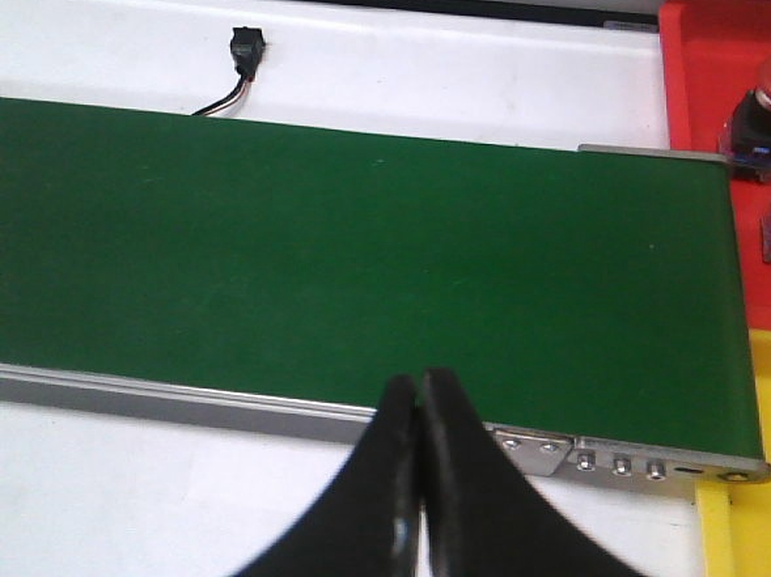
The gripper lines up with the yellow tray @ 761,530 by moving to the right.
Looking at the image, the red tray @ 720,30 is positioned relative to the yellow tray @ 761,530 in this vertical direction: up.
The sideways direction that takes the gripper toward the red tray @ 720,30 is right.
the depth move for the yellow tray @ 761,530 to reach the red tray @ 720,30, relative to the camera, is farther
